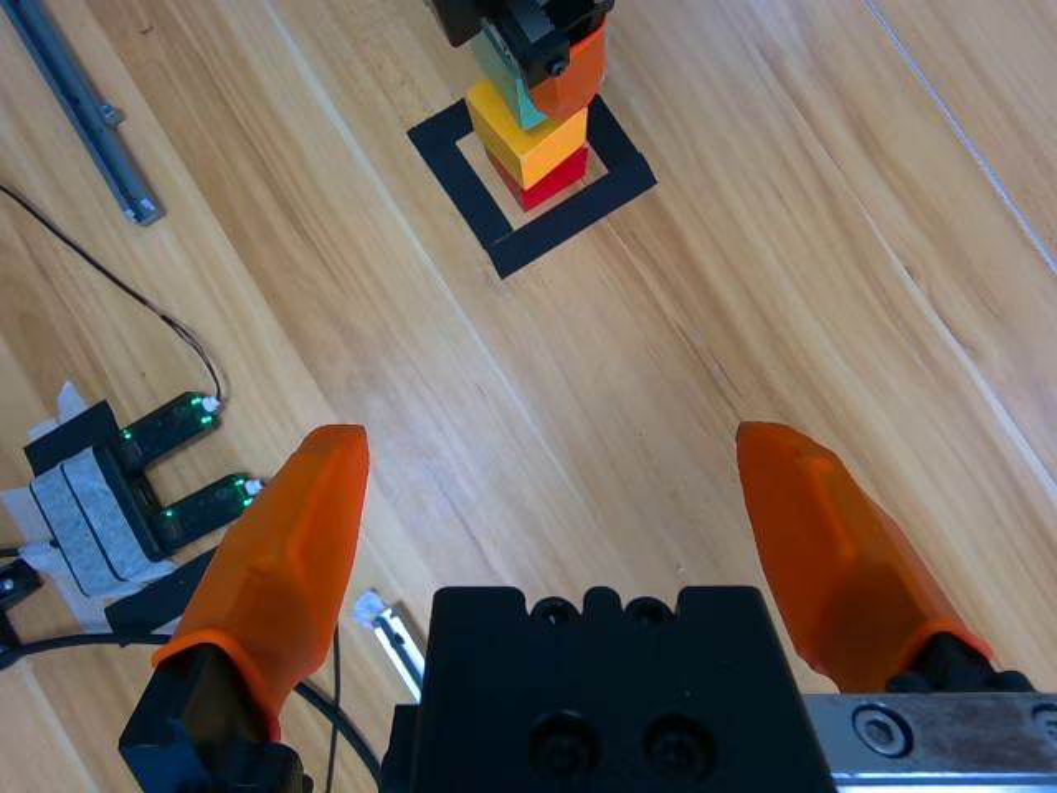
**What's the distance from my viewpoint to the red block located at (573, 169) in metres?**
0.340 metres

